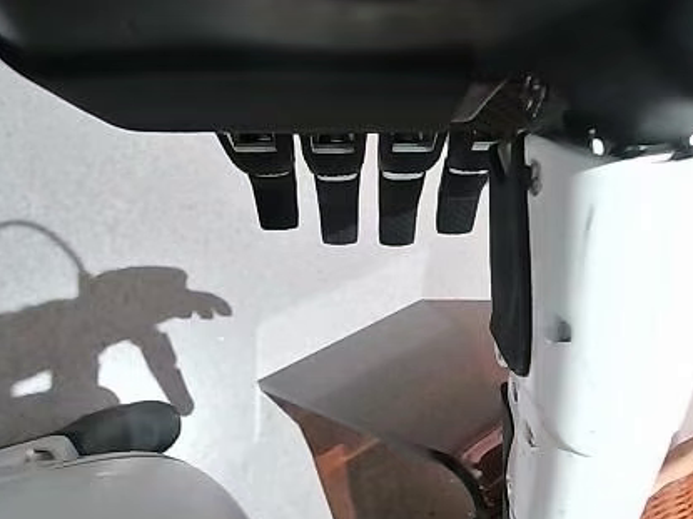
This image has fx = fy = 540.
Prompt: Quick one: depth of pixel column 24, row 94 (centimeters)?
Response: 56.8 centimeters

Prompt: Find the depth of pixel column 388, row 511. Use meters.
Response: 0.651 meters

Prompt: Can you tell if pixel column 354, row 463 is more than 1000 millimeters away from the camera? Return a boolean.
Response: false

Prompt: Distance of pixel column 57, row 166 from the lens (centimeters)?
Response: 57.0 centimeters

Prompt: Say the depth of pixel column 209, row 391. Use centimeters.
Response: 59.4 centimeters

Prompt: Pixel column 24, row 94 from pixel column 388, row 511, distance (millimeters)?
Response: 611 millimeters

